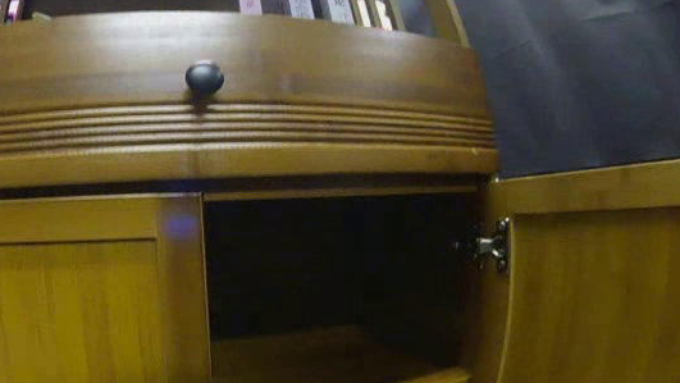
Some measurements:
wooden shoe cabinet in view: Yes.
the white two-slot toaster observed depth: Can't see any white two-slot toaster.
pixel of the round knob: (204, 77)
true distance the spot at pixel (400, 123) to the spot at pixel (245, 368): 31.4 centimeters.
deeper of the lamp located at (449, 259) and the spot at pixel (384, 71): Lamp not found.
